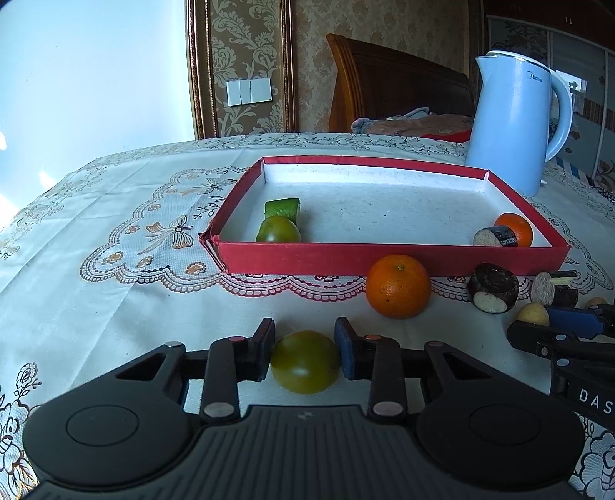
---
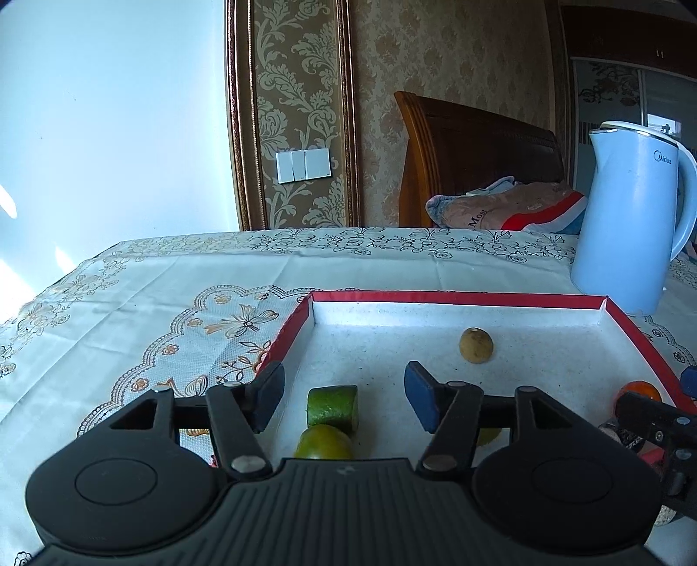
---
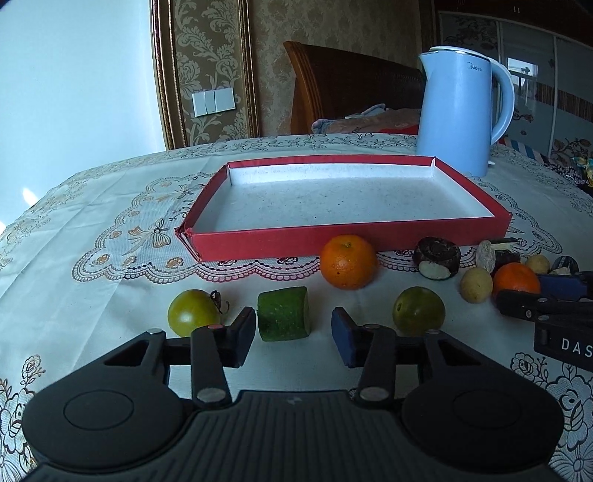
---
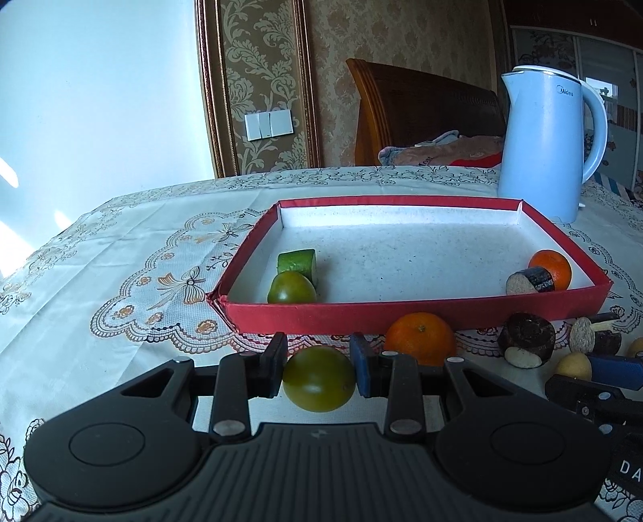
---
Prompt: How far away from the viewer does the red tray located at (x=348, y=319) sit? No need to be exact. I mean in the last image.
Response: approx. 7 inches

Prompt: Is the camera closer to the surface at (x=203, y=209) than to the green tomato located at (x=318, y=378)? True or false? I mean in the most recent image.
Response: false

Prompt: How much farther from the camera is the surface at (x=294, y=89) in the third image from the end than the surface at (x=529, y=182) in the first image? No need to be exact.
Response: 17 inches

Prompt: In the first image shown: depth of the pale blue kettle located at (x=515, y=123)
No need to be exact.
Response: approx. 13 inches

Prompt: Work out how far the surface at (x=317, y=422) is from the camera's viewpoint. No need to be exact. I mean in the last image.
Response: approx. 6 inches

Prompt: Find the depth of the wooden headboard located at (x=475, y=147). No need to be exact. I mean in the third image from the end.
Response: approx. 50 inches

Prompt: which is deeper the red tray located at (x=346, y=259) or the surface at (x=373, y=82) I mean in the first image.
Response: the surface at (x=373, y=82)

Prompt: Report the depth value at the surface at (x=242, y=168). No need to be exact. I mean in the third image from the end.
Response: approx. 31 inches

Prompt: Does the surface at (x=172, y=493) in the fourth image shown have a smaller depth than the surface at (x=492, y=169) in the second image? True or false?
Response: true

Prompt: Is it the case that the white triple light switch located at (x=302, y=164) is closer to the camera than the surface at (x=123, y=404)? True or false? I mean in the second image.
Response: false

